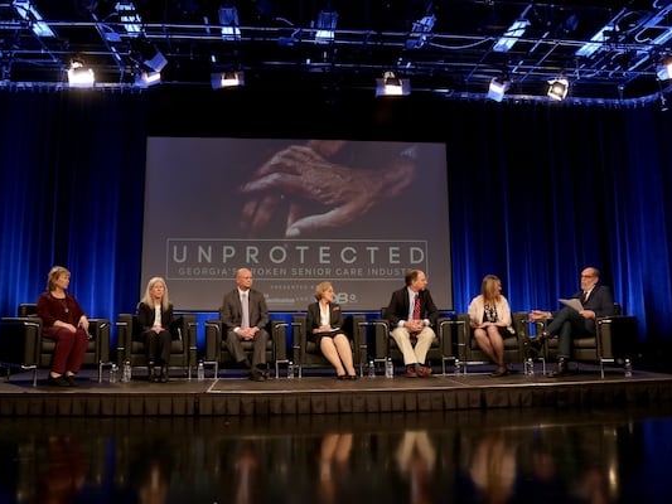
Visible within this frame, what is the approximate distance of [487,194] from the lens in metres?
7.25

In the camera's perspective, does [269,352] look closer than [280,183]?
Yes

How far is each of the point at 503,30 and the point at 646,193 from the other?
9.67 ft

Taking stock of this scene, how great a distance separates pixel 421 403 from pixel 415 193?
11.5ft

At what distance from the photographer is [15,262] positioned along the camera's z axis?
21.6ft

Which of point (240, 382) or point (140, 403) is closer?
point (140, 403)

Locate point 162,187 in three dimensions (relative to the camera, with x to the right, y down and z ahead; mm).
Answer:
(-2047, -763, 6638)

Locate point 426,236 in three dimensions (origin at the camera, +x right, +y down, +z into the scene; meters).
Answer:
(1.09, -0.19, 6.86)

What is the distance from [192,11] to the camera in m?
5.81

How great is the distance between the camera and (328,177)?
270 inches

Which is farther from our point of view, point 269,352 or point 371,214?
point 371,214

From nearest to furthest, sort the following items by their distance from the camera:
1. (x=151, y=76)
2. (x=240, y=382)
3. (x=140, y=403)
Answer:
1. (x=140, y=403)
2. (x=240, y=382)
3. (x=151, y=76)

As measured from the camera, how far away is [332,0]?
587 centimetres

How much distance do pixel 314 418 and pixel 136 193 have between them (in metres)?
4.27

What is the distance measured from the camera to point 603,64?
23.2 ft

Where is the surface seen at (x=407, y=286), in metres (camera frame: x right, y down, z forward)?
(0.64, 0.31, 5.09)

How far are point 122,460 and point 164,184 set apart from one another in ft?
15.4

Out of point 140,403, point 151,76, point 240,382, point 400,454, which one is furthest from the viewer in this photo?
point 151,76

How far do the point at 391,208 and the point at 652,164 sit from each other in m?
3.40

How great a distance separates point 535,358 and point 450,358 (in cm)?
86

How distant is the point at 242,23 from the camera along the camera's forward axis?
6.16 metres

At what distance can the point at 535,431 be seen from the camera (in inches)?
120

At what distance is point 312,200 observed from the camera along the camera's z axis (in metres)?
6.78
